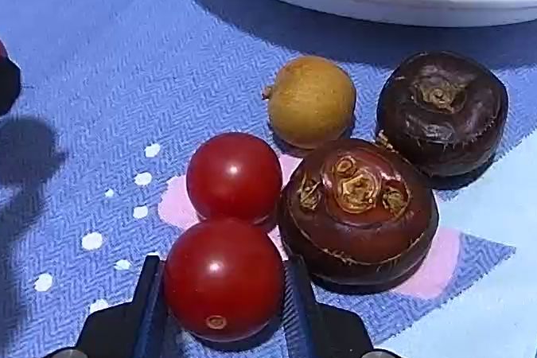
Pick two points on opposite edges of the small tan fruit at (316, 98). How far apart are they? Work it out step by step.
True span: about 2.8 cm
Endpoints: (268, 119), (353, 83)
Span in pixels = sqrt((353 - 268)^2 + (119 - 83)^2) = 92 px
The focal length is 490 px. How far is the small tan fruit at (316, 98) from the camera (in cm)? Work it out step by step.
Distance = focal length * true span / span in pixels = 490 * 2.8 / 92 = 14.9 cm
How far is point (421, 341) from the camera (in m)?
0.112
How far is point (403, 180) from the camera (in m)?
0.120
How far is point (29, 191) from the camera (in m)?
0.165
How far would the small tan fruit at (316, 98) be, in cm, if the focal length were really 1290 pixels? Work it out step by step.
Distance = focal length * true span / span in pixels = 1290 * 2.8 / 92 = 39.3 cm
